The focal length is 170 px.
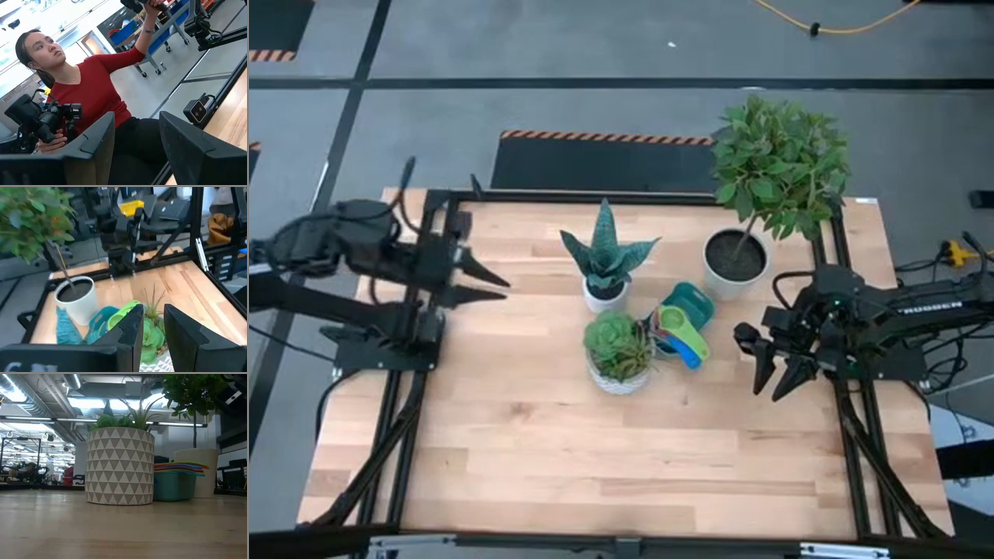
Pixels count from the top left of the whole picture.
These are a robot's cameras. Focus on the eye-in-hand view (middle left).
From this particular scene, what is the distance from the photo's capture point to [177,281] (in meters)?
0.706

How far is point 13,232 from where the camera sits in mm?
386

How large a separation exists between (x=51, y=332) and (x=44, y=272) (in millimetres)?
2461

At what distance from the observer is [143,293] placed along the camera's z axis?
69.2 cm

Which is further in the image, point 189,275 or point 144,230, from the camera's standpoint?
point 189,275

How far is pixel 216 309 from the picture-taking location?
54.8cm

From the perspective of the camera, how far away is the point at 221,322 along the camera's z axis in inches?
19.83

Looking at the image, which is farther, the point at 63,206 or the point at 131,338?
the point at 63,206

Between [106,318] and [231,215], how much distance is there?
51.54 inches

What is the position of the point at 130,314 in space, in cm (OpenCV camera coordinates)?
(0.4, 1.9, 8.9)

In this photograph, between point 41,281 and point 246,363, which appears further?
point 41,281

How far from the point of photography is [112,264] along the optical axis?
779 millimetres

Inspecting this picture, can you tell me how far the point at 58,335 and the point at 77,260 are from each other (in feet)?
7.956

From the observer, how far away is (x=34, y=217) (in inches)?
14.97

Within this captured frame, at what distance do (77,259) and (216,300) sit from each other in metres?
2.402

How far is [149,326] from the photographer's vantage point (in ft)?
1.174

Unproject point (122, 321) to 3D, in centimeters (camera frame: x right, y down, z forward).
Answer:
(0.0, 2.0, 7.8)
